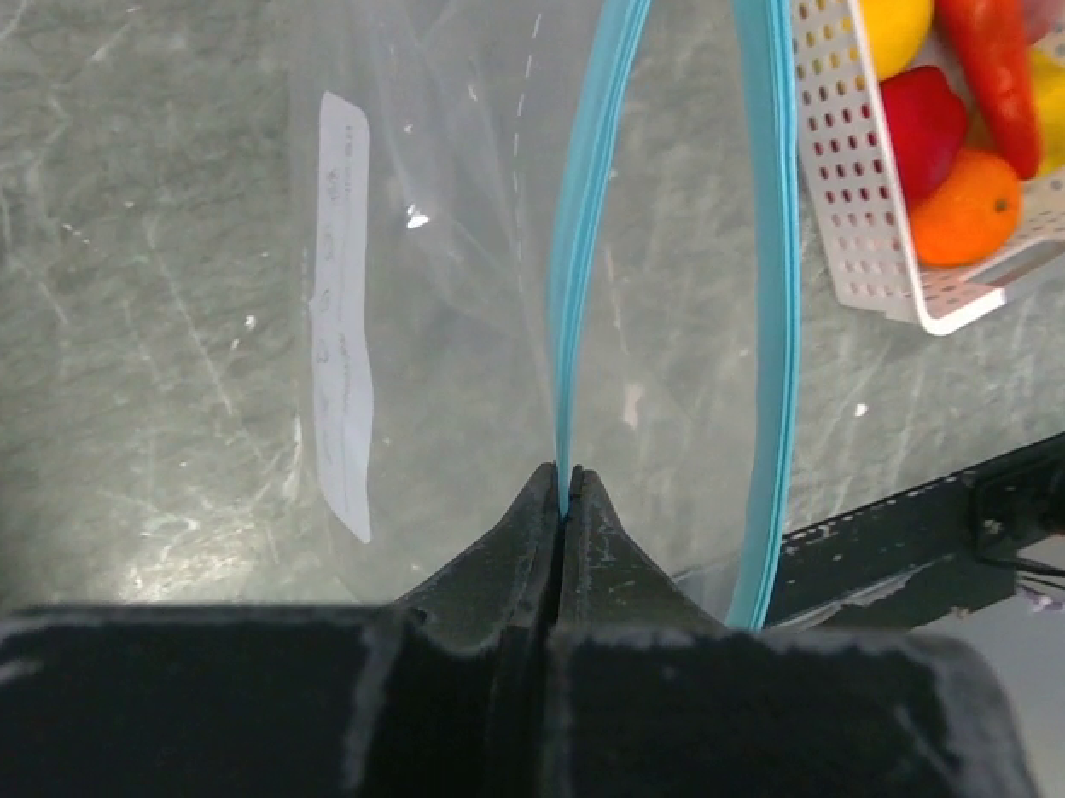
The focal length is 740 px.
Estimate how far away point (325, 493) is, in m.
0.386
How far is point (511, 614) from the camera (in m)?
0.077
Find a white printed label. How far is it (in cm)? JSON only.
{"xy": [340, 253], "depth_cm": 36.9}
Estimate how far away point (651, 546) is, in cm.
47.0
